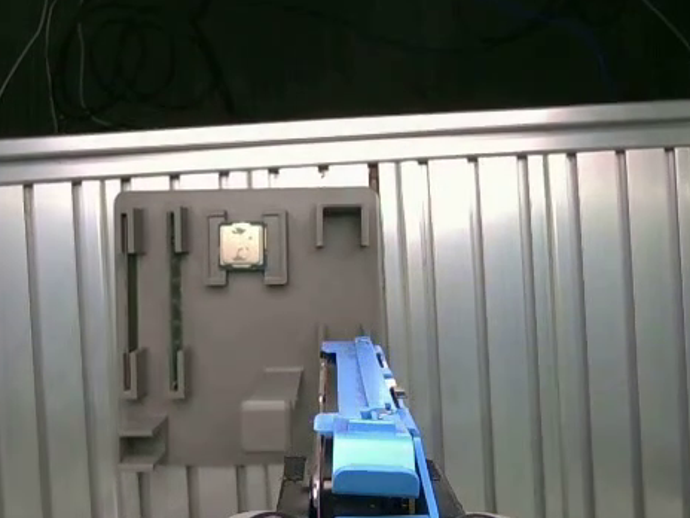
Which one is closer up, the point at (226, 0) or the ribbed tabletop at (600, 337)? The ribbed tabletop at (600, 337)
Which one's further back, the grey tray at (250, 337) or the point at (182, 66)? The point at (182, 66)
From the camera's viewpoint, is the point at (137, 18) closer in than the point at (365, 360)? No
What depth would a depth sensor at the camera report for the point at (600, 465), in mm? No need to be exact. Approx. 477 millimetres
